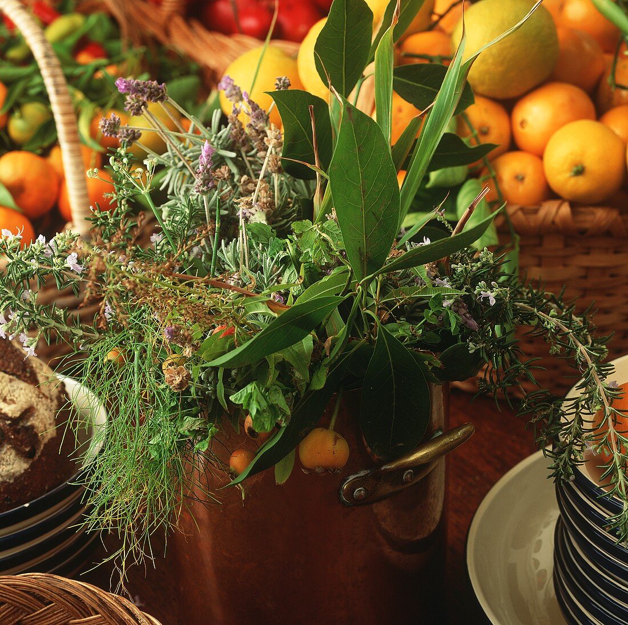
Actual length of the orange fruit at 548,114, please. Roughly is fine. I'd say 8 centimetres.
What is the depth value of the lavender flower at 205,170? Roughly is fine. 67 centimetres from the camera.
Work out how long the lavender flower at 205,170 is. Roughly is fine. It comes to about 4 centimetres.
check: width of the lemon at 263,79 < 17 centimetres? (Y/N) Y.
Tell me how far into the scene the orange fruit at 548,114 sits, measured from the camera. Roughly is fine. About 101 centimetres.
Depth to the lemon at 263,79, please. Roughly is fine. About 100 centimetres from the camera.
